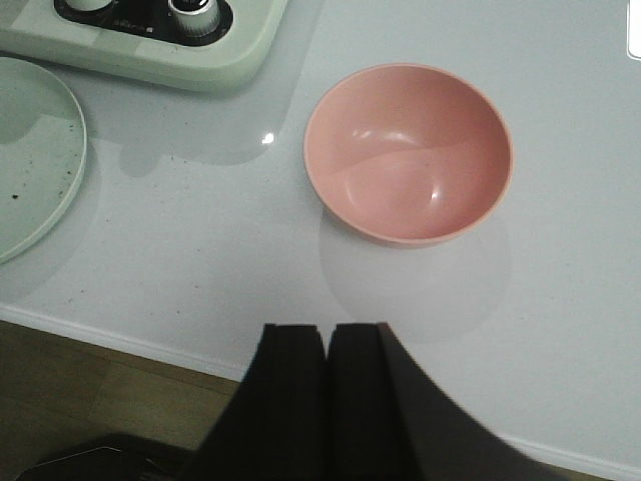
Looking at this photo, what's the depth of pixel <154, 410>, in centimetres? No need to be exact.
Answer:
104 centimetres
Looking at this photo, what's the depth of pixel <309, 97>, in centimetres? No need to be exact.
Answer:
41 centimetres
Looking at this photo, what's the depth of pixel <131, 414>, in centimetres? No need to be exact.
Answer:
103 centimetres
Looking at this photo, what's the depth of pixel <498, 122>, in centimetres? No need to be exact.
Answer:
33 centimetres
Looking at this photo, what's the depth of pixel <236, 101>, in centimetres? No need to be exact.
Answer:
40 centimetres
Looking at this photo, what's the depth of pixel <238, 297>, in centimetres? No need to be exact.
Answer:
34 centimetres
